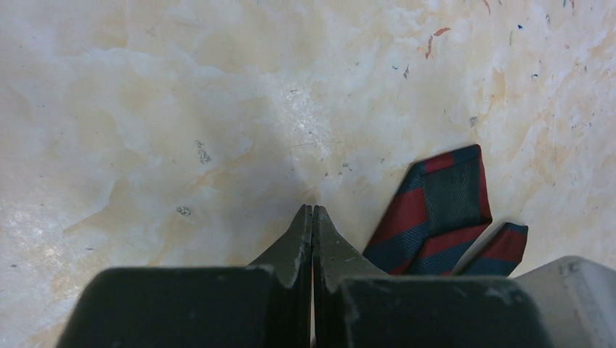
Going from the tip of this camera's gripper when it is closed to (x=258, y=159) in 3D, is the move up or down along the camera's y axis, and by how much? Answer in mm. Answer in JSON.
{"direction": "up", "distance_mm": 26}

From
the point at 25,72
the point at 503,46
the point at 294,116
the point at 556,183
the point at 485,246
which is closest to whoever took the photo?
the point at 25,72

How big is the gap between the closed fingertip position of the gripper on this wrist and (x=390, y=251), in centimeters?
5.5

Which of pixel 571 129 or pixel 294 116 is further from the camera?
pixel 571 129

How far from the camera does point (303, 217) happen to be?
128mm

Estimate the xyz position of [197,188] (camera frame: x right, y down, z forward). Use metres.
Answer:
(-0.049, 0.006, 0.132)

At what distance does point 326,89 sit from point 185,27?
64 mm

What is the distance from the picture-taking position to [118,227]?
4.83 inches

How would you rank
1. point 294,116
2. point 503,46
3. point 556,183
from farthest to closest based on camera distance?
point 556,183, point 503,46, point 294,116

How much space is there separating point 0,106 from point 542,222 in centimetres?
31.2

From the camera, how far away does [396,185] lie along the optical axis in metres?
0.173

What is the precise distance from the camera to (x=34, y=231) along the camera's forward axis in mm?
112

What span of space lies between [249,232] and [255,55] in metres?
0.078

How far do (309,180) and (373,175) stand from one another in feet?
0.118

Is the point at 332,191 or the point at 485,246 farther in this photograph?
the point at 485,246

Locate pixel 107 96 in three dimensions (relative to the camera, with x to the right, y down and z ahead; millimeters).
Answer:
(-75, -28, 114)

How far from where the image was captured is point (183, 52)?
121 millimetres

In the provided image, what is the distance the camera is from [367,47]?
15.1 cm

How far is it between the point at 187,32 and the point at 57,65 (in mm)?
45

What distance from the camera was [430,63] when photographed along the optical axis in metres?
0.167

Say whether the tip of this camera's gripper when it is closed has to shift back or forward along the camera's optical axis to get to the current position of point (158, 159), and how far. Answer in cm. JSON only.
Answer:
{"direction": "back", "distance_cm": 2.5}

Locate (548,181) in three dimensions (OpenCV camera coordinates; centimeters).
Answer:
(17.3, 0.6, 22.8)

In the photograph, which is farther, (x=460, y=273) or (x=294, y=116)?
(x=460, y=273)

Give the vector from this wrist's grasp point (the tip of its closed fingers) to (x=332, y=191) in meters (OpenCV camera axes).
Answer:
(0.010, -0.011, 0.008)

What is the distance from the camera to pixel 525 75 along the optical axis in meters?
0.198

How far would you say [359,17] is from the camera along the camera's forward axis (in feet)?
0.480
